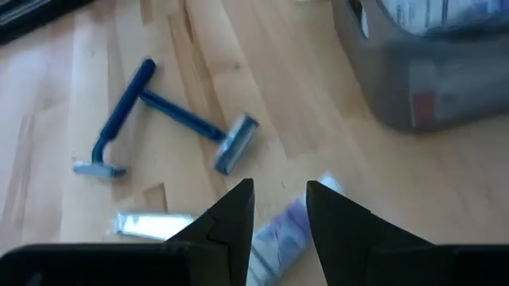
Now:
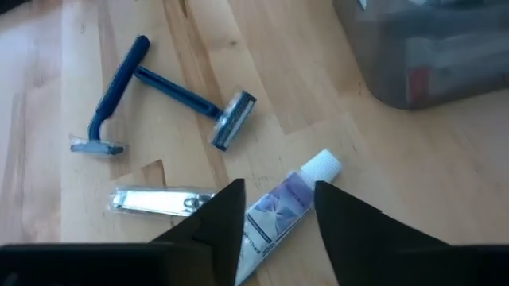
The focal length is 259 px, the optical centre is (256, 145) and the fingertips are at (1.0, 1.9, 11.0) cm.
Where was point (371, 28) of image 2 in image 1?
[374, 53]
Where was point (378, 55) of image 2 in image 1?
[382, 80]
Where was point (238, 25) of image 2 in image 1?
[241, 48]
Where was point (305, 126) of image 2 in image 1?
[309, 150]
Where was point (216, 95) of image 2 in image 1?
[219, 119]
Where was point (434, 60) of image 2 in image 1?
[438, 87]
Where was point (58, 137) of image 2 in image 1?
[61, 159]
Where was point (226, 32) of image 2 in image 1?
[229, 56]
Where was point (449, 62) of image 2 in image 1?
[452, 89]
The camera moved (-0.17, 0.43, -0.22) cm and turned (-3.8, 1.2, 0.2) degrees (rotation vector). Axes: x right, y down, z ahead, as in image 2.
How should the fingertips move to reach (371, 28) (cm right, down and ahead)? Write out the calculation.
Same point in image 1: (374, 53)
Lens distortion: small
Without the rotation = (374, 53) rotated by (3.8, -1.2, -0.2) degrees = (370, 34)
Disparity in y = 34 - 28 = 6 px, too small to triangulate
Depth ≈ 12.7 cm
Right of the camera = (x - centre x) * depth / focal length = (371 - 256) * 12.7 / 259 = 5.6 cm
Down from the camera = (y - centre y) * depth / focal length = (28 - 145) * 12.7 / 259 = -5.7 cm
From the fingertips = (right, down, depth) - fingertips = (5.6, -5.7, 12.7) - (1.0, 1.9, 11.0) = (4.6, -7.6, 1.7) cm
Between the fingers? no
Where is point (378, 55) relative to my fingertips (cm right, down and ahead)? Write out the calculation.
Same point in image 1: (382, 80)
Lens distortion: small
Without the rotation = (382, 80) rotated by (3.8, -1.2, -0.2) degrees = (377, 62)
Disparity in y = 62 - 55 = 7 px, too small to triangulate
Depth ≈ 13.0 cm
Right of the camera = (x - centre x) * depth / focal length = (378 - 256) * 13.0 / 259 = 6.1 cm
Down from the camera = (y - centre y) * depth / focal length = (55 - 145) * 13.0 / 259 = -4.5 cm
From the fingertips = (right, down, depth) - fingertips = (6.1, -4.5, 13.0) - (1.0, 1.9, 11.0) = (5.1, -6.4, 2.0) cm
Between the fingers? no
